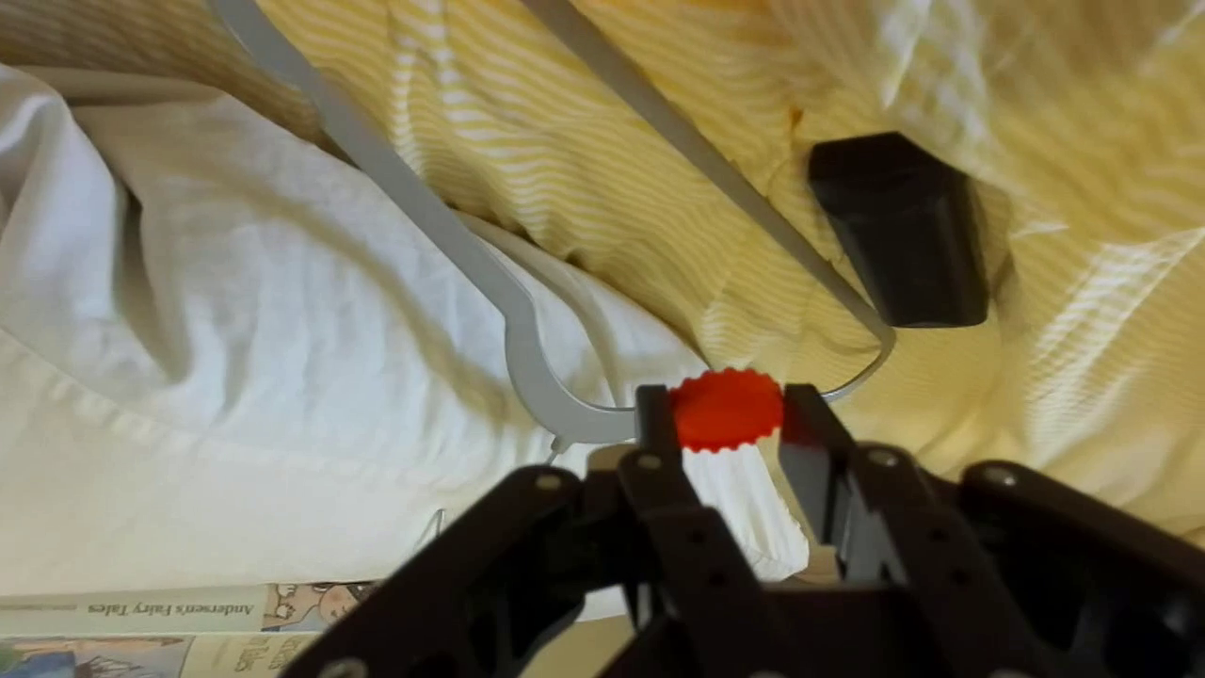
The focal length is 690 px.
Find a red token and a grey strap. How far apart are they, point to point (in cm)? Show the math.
Red token: at (726, 403), depth ≈ 16.6 cm
Grey strap: at (650, 102), depth ≈ 25.1 cm
Difference in the image plane ≈ 10.3 cm
Depth difference = 25.1 − 16.6 = 8.5 cm
Distance = √(difference in the image plane² + depth difference²) = √(10.3² + 8.5²) = 13.4 cm
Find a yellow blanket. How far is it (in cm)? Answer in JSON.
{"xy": [1043, 90], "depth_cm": 17.5}
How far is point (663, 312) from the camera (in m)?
0.42
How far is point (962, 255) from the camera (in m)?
0.31
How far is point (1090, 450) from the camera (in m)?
0.58
